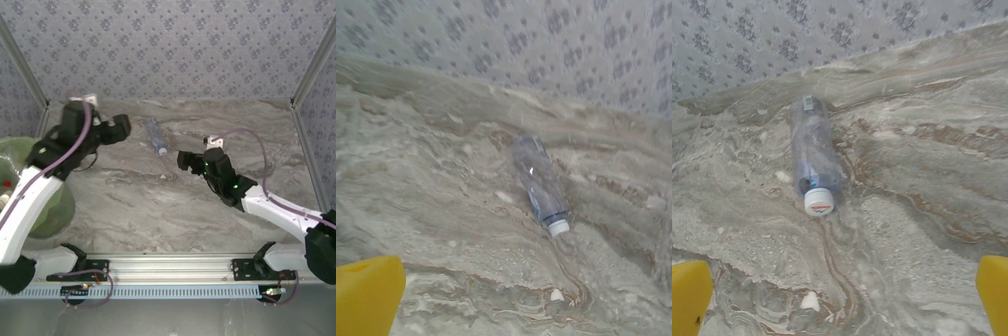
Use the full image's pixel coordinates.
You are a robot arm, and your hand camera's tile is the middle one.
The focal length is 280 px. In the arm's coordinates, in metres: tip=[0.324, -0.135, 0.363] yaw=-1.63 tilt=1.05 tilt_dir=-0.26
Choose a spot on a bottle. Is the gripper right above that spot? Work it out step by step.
Bottle: pixel (539, 183)
Going straight down, the gripper lands at: (458, 323)
Gap right in the picture ~ 0.102 m
Gap up in the picture ~ 0.211 m
Picture right, in the arm's axes = (cos(yaw), sin(yaw)) = (cos(-1.63), sin(-1.63)) = (-0.059, -0.998)
Picture up, in the arm's axes = (-sin(yaw), cos(yaw)) = (0.998, -0.059)
Move = gap right * picture right + gap up * picture up = 0.102 * (-0.059, -0.998) + 0.211 * (0.998, -0.059) = (0.205, -0.114) m
New position = tip + move = (0.324, -0.135) + (0.205, -0.114) = (0.529, -0.249) m
Length of the move = sqrt(0.205**2 + (-0.114)**2) = 0.235 m
Lined up (within 0.02 m)? 0.235 >= 0.02, so no
